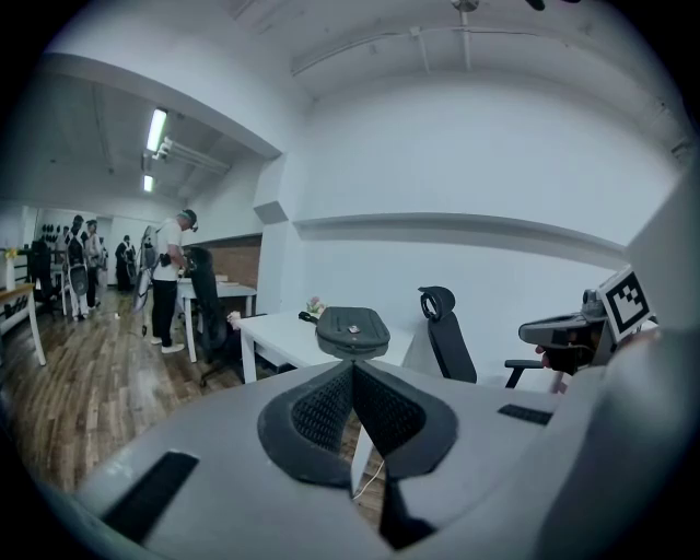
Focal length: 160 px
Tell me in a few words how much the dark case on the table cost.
Can't tell from the photo
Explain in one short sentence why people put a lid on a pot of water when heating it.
A lid traps heat, so the water boils faster.
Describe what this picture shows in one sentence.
A wide-angle view from a gripper shows a white-walled room with a wood-look floor, white tables, a dark case on the nearest table, a black chair, and several people standing on the left.
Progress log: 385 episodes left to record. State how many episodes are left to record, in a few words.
385 episodes
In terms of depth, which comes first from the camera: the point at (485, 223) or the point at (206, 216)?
The point at (485, 223).
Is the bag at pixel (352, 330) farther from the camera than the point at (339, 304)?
Nope.
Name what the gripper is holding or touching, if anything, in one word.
Nothing
